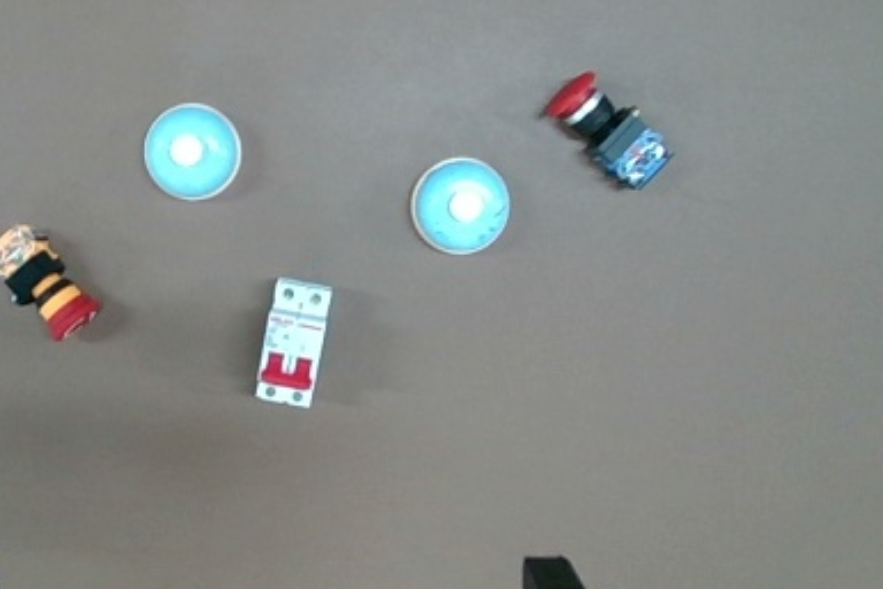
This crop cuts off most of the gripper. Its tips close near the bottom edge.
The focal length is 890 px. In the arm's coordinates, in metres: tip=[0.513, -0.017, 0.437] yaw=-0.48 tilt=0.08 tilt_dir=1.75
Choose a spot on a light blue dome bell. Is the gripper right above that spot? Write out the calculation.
Light blue dome bell: at (193, 147)
Spot straight below the gripper: (326, 312)
Error right in the picture ≈ -0.083 m
Error up in the picture ≈ 0.105 m
Picture right, in the arm's axes = (cos(yaw), sin(yaw)) = (cos(-0.48), sin(-0.48)) = (0.887, -0.462)
Picture up, in the arm's axes = (-sin(yaw), cos(yaw)) = (0.462, 0.887)
Move = error right · picture right + error up · picture up = -0.083 · (0.887, -0.462) + 0.105 · (0.462, 0.887) = (-0.025, 0.131) m
Goal = tip + move = (0.513, -0.017) + (-0.025, 0.131) = (0.488, 0.114) m
Distance to move = √((-0.025)² + 0.131²) = 0.133 m
Lined up (within 0.02 m)? 0.133 ≥ 0.02, so no
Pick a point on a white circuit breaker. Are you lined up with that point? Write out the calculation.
White circuit breaker: at (301, 305)
Spot straight below the gripper: (326, 312)
Error right in the picture ≈ -0.016 m
Error up in the picture ≈ 0.004 m
Picture right, in the arm's axes = (cos(yaw), sin(yaw)) = (cos(-0.48), sin(-0.48)) = (0.887, -0.462)
Picture up, in the arm's axes = (-sin(yaw), cos(yaw)) = (0.462, 0.887)
Move = error right · picture right + error up · picture up = -0.016 · (0.887, -0.462) + 0.004 · (0.462, 0.887) = (-0.012, 0.011) m
Goal = tip + move = (0.513, -0.017) + (-0.012, 0.011) = (0.501, -0.006) m
Distance to move = √((-0.012)² + 0.011²) = 0.016 m
Lined up (within 0.02 m)? 0.016 < 0.02, so yes
